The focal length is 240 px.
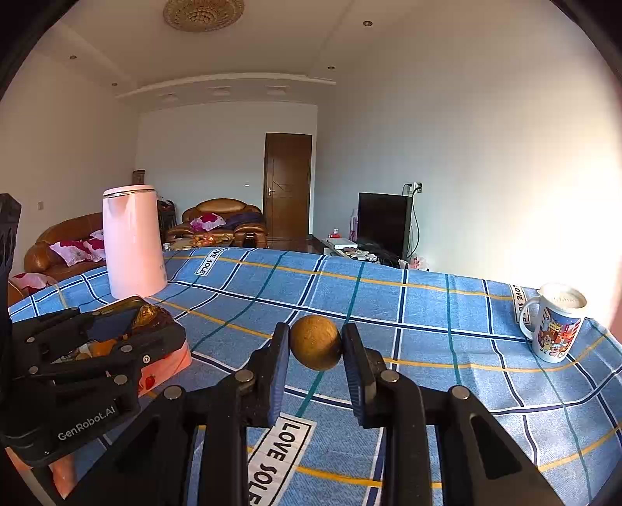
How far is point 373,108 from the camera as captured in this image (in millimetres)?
2000

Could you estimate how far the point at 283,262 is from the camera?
1.469 feet

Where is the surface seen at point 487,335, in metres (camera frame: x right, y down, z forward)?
(0.263, 0.102, 0.281)

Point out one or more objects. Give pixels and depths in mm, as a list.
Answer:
- small tan kiwi-like fruit [316,343]: 107 mm
- pink-sided tray [177,360]: 216 mm

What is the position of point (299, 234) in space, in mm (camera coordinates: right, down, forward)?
(-278, -649, 4588)

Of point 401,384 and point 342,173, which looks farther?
point 342,173

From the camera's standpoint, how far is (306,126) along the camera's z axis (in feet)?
13.02

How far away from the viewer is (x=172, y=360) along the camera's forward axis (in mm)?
209

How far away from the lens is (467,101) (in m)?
0.93

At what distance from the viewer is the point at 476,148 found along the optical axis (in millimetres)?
977

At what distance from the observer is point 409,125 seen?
59.58 inches

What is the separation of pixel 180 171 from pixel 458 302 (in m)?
4.53

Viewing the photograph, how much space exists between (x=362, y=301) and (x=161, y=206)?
409.7cm

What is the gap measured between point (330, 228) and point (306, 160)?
162.4 cm

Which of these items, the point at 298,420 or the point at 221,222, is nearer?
the point at 298,420

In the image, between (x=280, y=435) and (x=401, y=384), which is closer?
(x=401, y=384)

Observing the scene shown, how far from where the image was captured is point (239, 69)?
8.119 feet

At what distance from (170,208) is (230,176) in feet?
4.00
